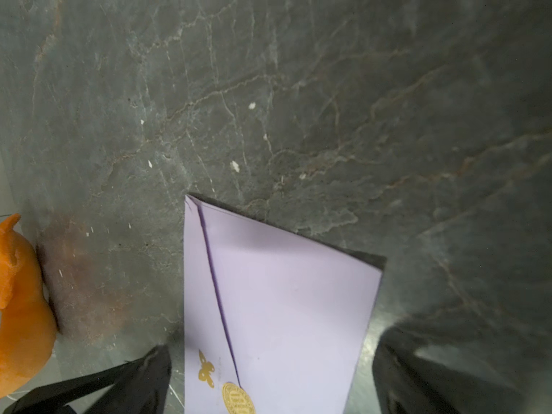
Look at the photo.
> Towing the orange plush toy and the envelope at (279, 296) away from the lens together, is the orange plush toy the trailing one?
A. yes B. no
B
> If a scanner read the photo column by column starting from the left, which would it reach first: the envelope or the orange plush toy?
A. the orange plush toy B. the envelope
A
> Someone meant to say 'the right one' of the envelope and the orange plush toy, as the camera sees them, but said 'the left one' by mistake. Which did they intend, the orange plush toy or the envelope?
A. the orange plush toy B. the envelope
B
